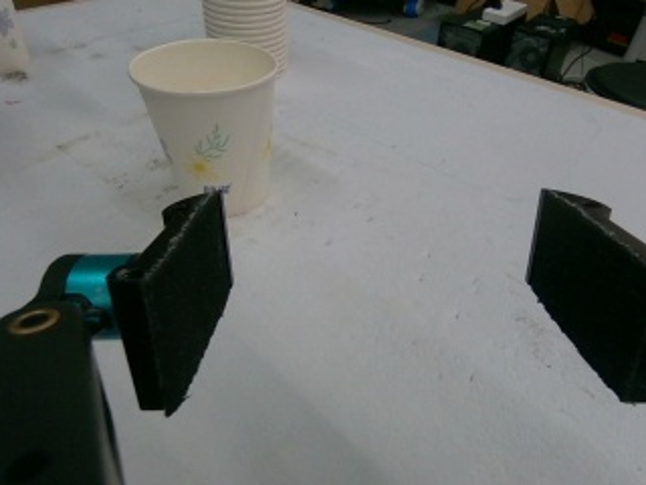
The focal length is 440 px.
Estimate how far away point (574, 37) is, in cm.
167.4
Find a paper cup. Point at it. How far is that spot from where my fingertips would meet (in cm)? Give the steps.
Where the fingertips would meet: at (379, 267), depth ≈ 11.2 cm
Paper cup: at (204, 77), depth ≈ 25.2 cm
Forward = object depth - fingertip depth = 25.2 - 11.2 = 14.0 cm
Right of the fingertips ≈ -8.9 cm
Down from the fingertips ≈ -10.1 cm
Total distance = √(forward² + right² + down²) = √(14.0² + (-8.9)² + (-10.1)²) = 19.4 cm
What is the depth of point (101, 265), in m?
0.082
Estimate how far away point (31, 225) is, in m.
0.245
